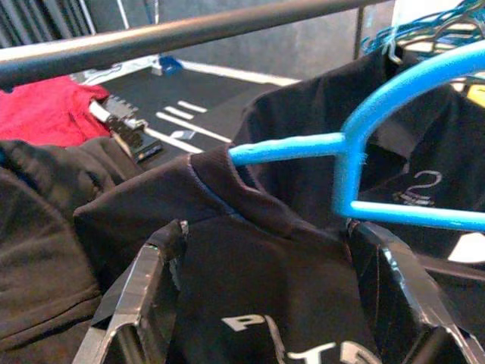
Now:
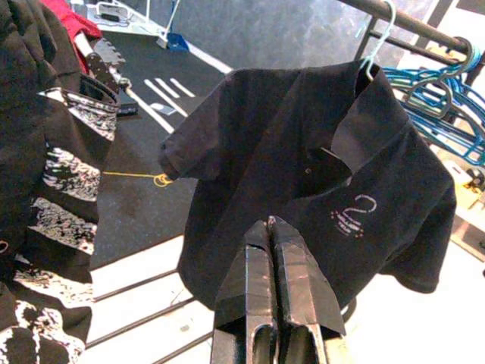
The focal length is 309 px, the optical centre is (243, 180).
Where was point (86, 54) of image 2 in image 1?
[104, 120]
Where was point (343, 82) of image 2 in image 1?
[370, 75]
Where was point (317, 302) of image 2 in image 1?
on the gripper
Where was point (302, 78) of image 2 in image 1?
[325, 84]
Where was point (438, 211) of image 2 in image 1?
out of view
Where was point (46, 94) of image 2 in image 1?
moved
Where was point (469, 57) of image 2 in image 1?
out of view
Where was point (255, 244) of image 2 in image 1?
on the gripper
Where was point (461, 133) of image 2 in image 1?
out of view
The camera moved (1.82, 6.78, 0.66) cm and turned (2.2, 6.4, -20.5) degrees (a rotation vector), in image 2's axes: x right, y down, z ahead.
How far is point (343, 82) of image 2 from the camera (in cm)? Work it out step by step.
Match in image 1: (370, 75)
Lens distortion: small
Corrected for the turn = (370, 75) rotated by (-2.2, -6.4, 20.5) degrees = (356, 134)
Parallax in y = 134 - 82 = 52 px
Pixels from centre = 134 - 180 = -46 px
Depth = (focal length · move down - pixels from centre · move ahead) / parallax = (309 · 6.78 - (-46) · 0.66) / 52 = (2095.02 - (-30.36)) / 52 = 2125.38 / 52 = 40.9 cm
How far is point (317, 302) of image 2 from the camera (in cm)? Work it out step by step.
Match in image 1: it moves with the camera, so can't triangulate
Depth ≈ 6.9 cm
